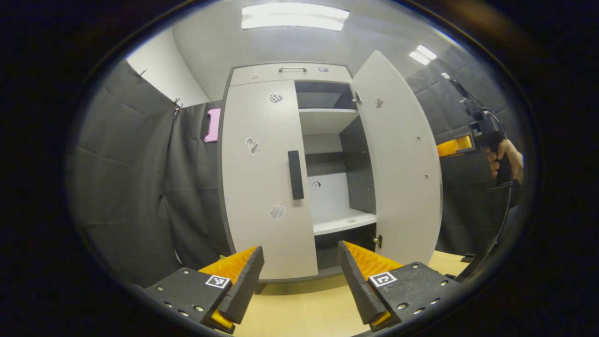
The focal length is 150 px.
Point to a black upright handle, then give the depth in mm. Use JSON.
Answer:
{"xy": [295, 174], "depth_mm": 412}

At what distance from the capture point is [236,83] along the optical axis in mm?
498

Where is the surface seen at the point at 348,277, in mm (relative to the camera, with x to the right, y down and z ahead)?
(41, 101, 87)

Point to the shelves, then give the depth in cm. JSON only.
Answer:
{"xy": [344, 220], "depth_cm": 53.9}

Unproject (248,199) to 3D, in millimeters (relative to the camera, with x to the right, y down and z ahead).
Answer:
(-158, 109, 436)

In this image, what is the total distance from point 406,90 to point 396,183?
1.012 ft

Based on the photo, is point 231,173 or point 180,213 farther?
point 180,213

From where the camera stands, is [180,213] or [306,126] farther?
[180,213]

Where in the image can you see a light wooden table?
(304,305)

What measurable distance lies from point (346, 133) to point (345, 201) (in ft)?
1.209

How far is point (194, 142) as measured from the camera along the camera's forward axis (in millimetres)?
971

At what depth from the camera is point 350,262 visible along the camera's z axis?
3.83 inches

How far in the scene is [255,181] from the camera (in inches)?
17.50

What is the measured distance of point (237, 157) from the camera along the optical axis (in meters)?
0.452

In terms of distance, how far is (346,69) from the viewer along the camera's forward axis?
1.683ft

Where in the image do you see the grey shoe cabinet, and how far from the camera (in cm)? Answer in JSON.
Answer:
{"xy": [290, 74], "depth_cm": 51.2}

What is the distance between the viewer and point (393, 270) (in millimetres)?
64

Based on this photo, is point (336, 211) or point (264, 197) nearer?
point (264, 197)

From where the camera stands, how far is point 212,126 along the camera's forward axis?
1054 mm

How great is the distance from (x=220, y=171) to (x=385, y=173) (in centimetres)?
53.6

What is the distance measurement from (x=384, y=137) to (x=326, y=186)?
0.380 meters
